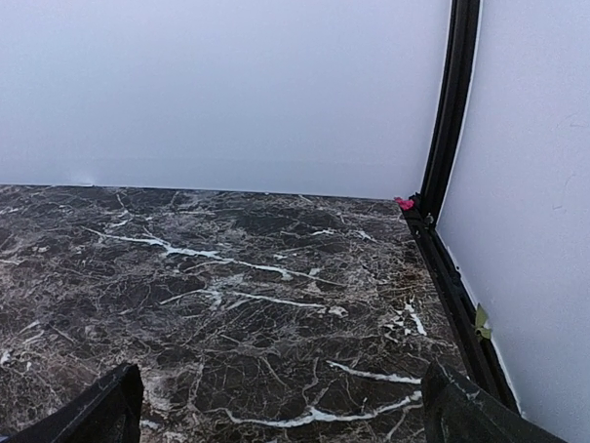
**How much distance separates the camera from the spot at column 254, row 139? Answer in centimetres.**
46.4 cm

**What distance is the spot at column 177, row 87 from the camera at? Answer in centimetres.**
42.4 cm

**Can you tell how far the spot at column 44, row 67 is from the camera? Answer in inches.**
15.5 in

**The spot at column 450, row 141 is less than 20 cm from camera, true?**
no

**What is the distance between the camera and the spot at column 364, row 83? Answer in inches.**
16.6 in

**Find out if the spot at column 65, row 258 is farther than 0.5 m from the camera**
no

